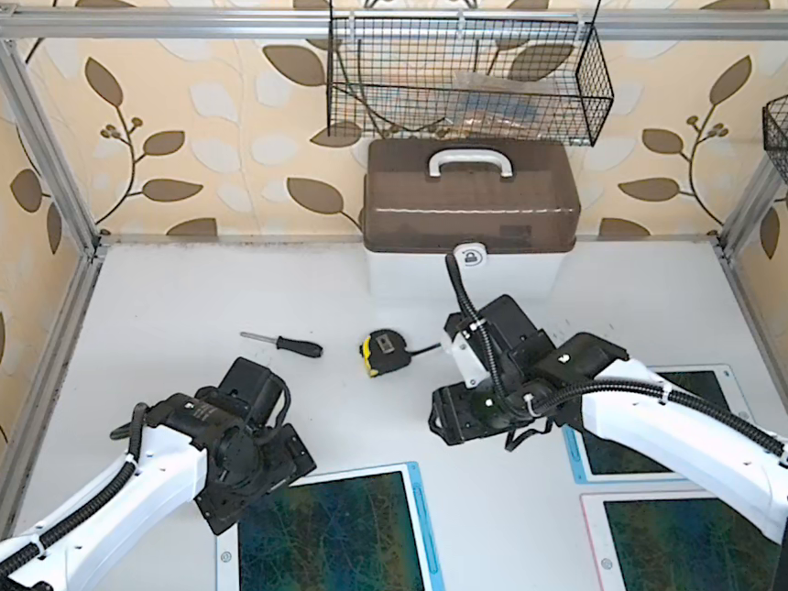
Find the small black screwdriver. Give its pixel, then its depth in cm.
(284, 344), 107.3 cm
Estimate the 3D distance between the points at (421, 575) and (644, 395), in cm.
43.1
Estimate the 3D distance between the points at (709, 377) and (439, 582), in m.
0.53
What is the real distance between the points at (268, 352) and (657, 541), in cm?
61.8
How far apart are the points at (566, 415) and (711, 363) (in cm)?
58.9
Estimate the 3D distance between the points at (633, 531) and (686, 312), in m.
0.43
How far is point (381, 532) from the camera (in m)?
0.90
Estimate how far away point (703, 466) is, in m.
0.51
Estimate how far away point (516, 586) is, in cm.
85.4
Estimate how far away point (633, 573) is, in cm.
85.8
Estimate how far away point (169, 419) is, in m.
0.60
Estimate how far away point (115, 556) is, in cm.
50.4
